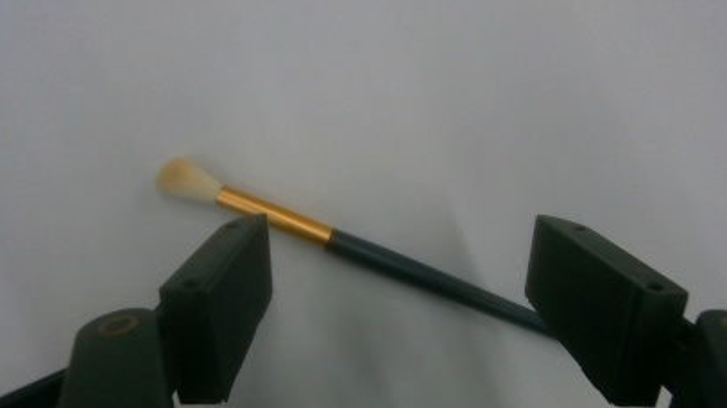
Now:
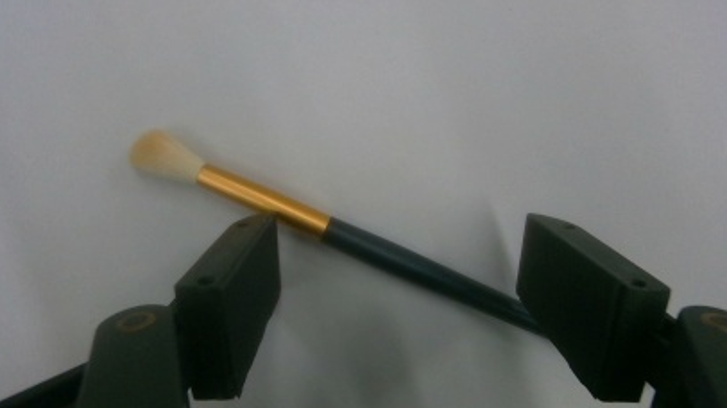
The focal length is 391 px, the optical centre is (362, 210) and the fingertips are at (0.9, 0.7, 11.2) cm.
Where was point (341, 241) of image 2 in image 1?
[343, 249]
